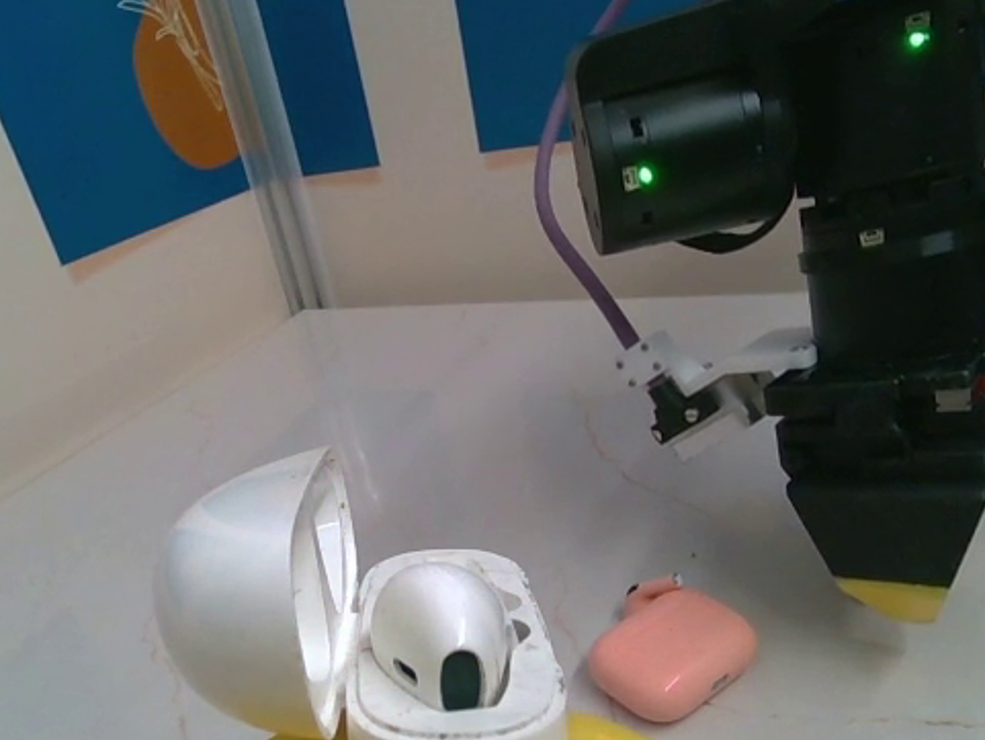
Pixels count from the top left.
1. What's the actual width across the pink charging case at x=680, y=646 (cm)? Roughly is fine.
About 4 cm.
